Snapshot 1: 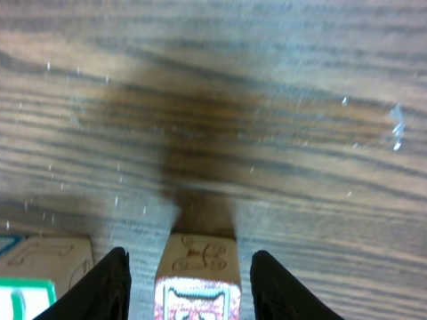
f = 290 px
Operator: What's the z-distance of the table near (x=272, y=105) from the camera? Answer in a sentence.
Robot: The table near (x=272, y=105) has a depth from the camera of 4.5 inches.
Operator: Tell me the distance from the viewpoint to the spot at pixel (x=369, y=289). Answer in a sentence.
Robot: Along the camera's viewing axis, the spot at pixel (x=369, y=289) is 5.1 inches out.
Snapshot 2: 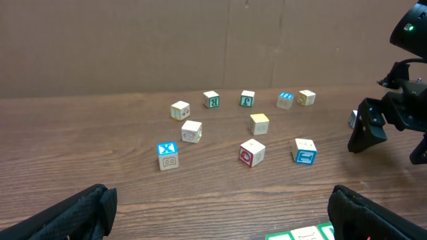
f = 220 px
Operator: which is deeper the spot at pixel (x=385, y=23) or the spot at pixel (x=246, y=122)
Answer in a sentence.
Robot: Out of the spot at pixel (x=385, y=23) and the spot at pixel (x=246, y=122), the one further from the camera is the spot at pixel (x=385, y=23).
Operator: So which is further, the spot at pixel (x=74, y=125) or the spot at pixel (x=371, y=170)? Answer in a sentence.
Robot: Checking the spot at pixel (x=74, y=125) against the spot at pixel (x=371, y=170), the farther from the camera turns out to be the spot at pixel (x=74, y=125).
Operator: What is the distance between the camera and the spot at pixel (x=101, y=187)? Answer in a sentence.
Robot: The camera is separated from the spot at pixel (x=101, y=187) by 3.5 inches.
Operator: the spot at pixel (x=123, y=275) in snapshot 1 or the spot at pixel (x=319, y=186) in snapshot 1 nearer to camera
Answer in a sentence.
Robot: Measured from the camera, the closer of the spot at pixel (x=123, y=275) in snapshot 1 and the spot at pixel (x=319, y=186) in snapshot 1 is the spot at pixel (x=123, y=275) in snapshot 1.
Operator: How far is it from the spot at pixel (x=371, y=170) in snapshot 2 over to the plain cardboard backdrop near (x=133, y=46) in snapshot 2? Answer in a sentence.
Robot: From the spot at pixel (x=371, y=170) in snapshot 2 to the plain cardboard backdrop near (x=133, y=46) in snapshot 2 it is 22.4 inches.
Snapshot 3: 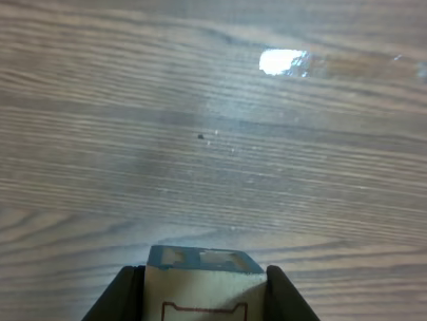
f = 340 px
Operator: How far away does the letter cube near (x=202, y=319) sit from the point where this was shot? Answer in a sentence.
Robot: Seen from the camera, the letter cube near (x=202, y=319) lies at a depth of 3.1 inches.
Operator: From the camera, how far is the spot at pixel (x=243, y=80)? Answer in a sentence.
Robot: Seen from the camera, the spot at pixel (x=243, y=80) lies at a depth of 10.7 inches.
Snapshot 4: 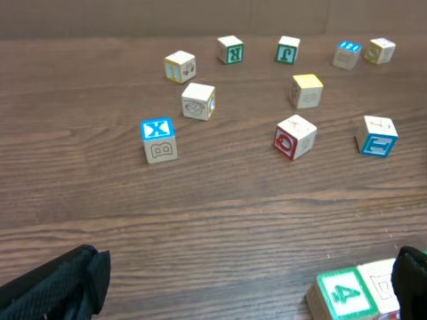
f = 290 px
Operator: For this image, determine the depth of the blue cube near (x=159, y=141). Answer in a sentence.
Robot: From the viewpoint of this photo, the blue cube near (x=159, y=141) is 10.8 inches away.
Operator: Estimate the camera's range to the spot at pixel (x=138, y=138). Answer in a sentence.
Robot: Judging by eye, the spot at pixel (x=138, y=138) is 12.6 inches from the camera.
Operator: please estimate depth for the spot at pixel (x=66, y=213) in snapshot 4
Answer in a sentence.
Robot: From the lens, the spot at pixel (x=66, y=213) in snapshot 4 is about 9.9 inches away.
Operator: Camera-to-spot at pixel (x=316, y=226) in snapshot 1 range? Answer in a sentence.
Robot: From where the picture was taken, the spot at pixel (x=316, y=226) in snapshot 1 is about 4.9 inches away.
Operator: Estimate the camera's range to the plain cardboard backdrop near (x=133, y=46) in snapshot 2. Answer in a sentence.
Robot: The plain cardboard backdrop near (x=133, y=46) in snapshot 2 is at a depth of 21.6 inches.
